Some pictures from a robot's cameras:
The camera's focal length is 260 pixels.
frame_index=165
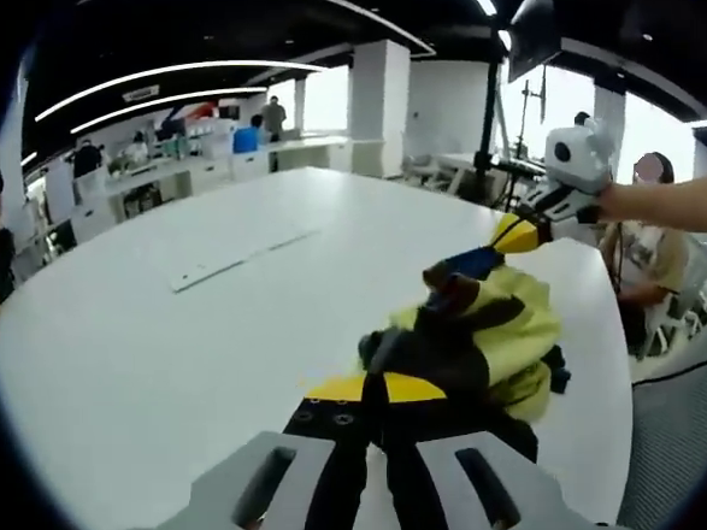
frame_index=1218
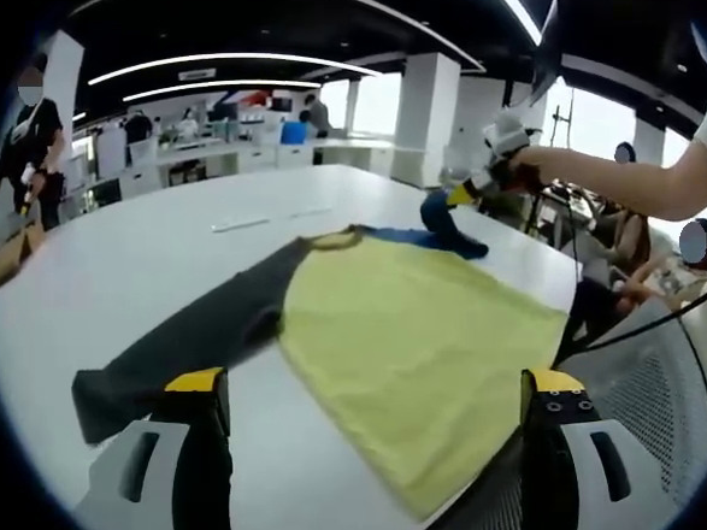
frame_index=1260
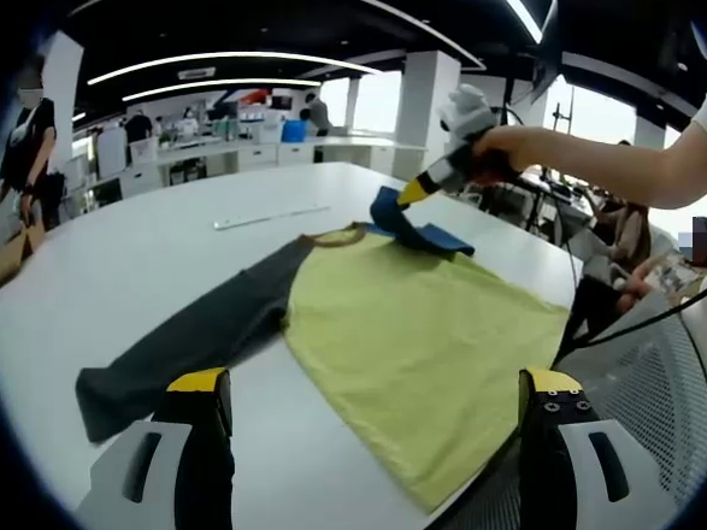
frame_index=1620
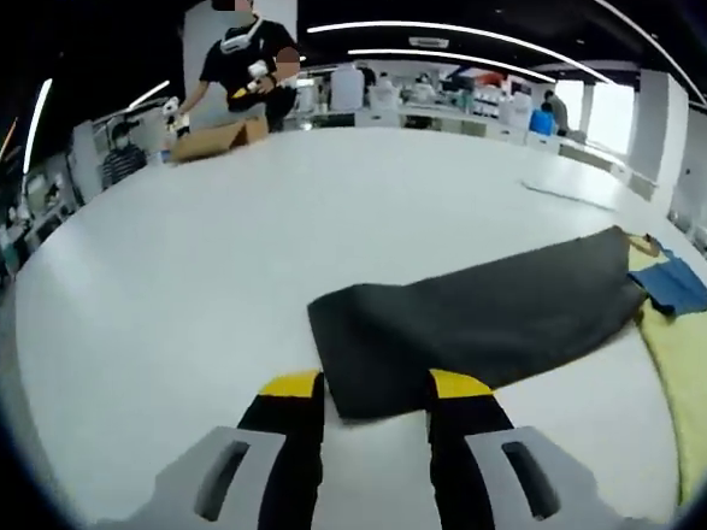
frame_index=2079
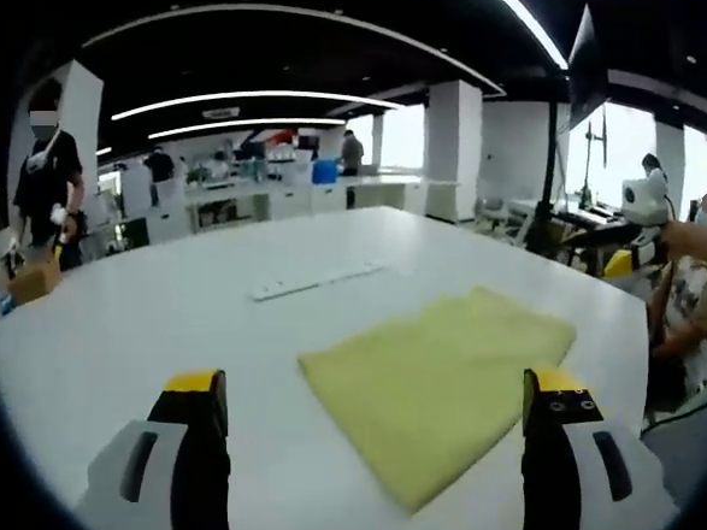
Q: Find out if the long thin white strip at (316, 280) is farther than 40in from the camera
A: no
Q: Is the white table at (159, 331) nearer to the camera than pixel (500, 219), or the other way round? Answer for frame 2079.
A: the white table at (159, 331)
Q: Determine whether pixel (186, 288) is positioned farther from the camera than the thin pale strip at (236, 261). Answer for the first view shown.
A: no
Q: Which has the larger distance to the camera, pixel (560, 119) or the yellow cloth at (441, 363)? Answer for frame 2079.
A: pixel (560, 119)
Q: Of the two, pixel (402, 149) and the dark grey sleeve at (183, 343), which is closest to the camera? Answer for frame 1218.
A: the dark grey sleeve at (183, 343)
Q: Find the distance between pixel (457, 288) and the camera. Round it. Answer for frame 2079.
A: 18in
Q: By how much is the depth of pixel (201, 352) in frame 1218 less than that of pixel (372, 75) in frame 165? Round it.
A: 126in
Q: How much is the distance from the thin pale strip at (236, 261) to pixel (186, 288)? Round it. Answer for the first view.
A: 4in
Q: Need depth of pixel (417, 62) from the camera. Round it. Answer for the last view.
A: 120in
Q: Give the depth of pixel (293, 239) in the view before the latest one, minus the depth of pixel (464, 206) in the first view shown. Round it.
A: -16in
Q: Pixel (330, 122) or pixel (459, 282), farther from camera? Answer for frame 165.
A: pixel (330, 122)
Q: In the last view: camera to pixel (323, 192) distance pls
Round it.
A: 96in
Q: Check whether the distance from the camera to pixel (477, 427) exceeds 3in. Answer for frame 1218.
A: yes
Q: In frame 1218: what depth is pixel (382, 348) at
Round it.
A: 10in
